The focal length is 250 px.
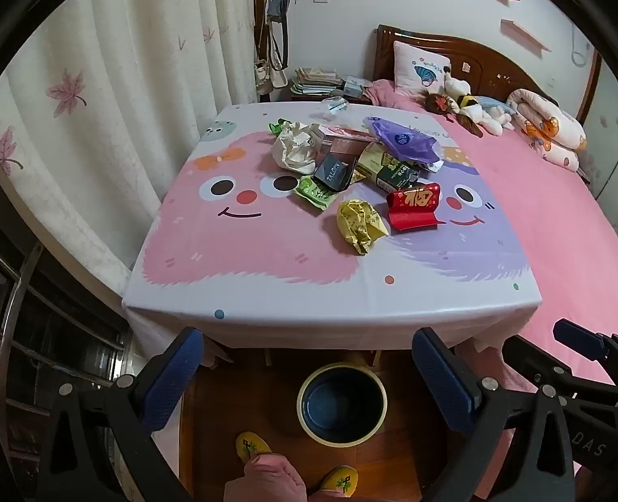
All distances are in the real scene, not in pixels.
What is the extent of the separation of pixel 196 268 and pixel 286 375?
655 millimetres

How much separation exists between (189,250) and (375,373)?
2.572 ft

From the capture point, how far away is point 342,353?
33.90 inches

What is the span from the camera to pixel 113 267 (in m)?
0.271

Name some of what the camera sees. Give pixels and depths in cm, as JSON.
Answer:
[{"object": "table", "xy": [265, 301], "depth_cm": 28.4}, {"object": "floppy purple bag", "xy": [398, 141], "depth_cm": 37.4}, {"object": "round bin", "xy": [342, 403], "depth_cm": 73.8}, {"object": "small black box", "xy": [332, 176], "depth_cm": 37.9}, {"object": "red box", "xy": [415, 202], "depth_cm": 34.5}, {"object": "crumpled yellow wrapper", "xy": [360, 223], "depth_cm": 30.6}]

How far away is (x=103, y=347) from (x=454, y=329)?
0.825m

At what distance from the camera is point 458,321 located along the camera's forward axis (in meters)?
0.283

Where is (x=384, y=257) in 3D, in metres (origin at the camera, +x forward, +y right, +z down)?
(0.322, 0.101, 0.008)

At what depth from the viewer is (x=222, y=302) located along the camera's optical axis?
11.10 inches

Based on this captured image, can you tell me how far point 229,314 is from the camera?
273 millimetres

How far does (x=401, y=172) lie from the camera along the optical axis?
1.217 feet

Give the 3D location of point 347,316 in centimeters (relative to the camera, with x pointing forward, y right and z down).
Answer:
(27.4, 4.4, 7.5)

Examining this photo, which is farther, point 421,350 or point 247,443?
point 247,443

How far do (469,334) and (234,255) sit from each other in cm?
38.5

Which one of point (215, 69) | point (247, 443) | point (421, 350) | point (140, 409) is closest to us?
point (140, 409)

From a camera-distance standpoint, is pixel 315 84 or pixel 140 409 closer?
pixel 140 409

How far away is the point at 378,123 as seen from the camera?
1.187 ft

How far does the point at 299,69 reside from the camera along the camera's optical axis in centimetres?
123.6
